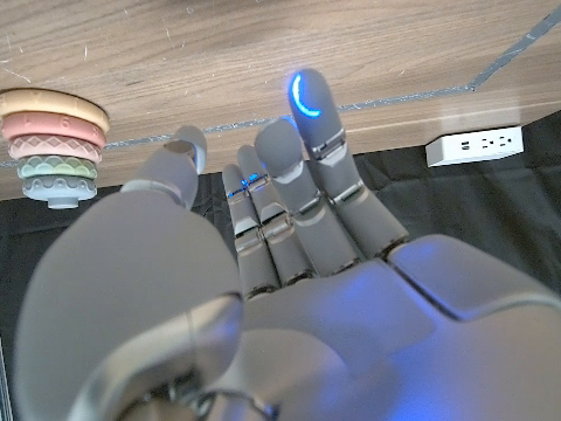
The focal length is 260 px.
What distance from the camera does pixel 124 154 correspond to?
42.6cm

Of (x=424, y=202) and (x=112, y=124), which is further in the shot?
(x=424, y=202)

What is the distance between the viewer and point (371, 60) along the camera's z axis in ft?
0.81

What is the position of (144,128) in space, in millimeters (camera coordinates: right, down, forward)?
(-177, -98, 330)

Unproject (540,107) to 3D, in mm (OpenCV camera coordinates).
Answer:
(395, -144, 419)

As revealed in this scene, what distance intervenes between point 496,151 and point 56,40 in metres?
0.65

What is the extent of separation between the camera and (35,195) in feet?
0.79

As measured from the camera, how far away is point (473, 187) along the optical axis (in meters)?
0.57

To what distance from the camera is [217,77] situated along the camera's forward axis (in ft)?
0.80

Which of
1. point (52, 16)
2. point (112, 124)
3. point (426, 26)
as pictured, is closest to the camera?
point (52, 16)

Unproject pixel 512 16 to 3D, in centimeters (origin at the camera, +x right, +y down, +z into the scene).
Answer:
(17.9, -13.7, 21.3)

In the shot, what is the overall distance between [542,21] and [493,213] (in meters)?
0.44

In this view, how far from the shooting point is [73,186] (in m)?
0.25

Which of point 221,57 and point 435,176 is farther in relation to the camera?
point 435,176

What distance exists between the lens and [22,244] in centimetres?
73.6

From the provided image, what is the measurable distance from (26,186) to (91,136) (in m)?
0.07

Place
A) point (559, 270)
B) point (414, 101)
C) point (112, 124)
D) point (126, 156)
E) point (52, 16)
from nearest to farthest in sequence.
point (52, 16) < point (112, 124) < point (414, 101) < point (126, 156) < point (559, 270)

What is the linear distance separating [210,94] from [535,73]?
0.36 m

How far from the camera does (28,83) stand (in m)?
0.22

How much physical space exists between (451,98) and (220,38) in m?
0.31

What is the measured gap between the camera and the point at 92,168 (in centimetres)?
26.6

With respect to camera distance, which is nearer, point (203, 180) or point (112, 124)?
point (112, 124)
